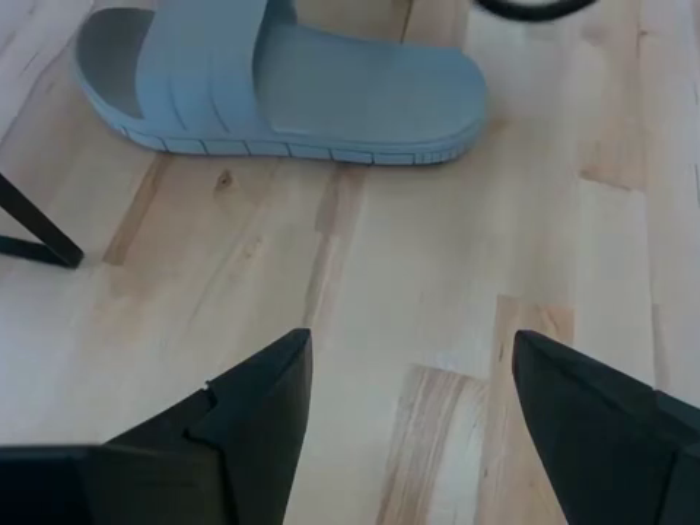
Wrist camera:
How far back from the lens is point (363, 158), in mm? 287 millimeters
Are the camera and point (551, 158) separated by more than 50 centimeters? no
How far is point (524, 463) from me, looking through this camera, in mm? 220 millimeters
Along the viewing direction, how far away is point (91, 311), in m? 0.249 meters
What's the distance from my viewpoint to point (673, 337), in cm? 25.0 centimeters
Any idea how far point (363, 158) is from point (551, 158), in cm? 12.5 centimeters
